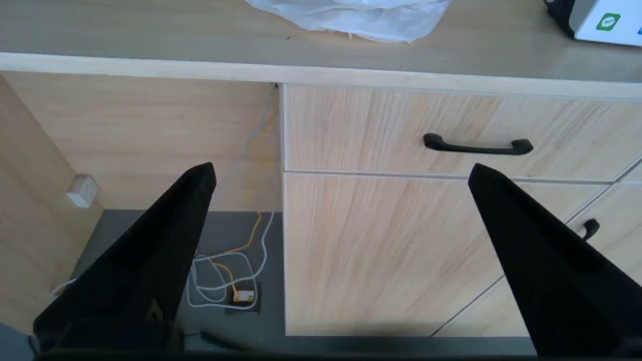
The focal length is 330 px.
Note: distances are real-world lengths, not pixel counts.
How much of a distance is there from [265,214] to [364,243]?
75.6 cm

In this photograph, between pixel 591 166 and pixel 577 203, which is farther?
pixel 577 203

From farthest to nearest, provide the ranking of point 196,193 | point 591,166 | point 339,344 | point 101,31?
point 339,344 → point 591,166 → point 101,31 → point 196,193

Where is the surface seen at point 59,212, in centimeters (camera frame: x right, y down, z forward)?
(-79.0, 8.3, 100.7)

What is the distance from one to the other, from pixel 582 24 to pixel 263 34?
347 mm

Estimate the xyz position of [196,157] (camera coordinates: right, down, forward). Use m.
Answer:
(-0.386, -0.083, 1.034)

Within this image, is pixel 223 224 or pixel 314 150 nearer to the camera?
pixel 314 150

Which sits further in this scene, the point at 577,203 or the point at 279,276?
the point at 279,276

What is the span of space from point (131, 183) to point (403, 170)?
101.9 centimetres

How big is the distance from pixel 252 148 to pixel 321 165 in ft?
2.118

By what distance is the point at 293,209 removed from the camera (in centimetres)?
46.4

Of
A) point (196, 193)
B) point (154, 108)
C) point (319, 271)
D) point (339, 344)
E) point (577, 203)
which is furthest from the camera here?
point (339, 344)

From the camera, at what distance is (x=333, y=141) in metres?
0.368

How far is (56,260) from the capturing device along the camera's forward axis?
100.9 centimetres

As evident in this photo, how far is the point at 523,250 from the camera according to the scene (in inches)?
3.76

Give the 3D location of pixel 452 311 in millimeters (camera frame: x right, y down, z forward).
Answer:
(325, 312, 819)

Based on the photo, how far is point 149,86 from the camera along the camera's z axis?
2.762 ft

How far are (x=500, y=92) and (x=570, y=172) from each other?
0.618 feet

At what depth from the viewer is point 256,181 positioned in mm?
1114

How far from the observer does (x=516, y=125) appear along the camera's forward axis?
1.178 feet

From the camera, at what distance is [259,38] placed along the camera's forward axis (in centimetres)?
32.3

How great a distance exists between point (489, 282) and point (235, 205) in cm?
85.7

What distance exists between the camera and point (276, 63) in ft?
0.974
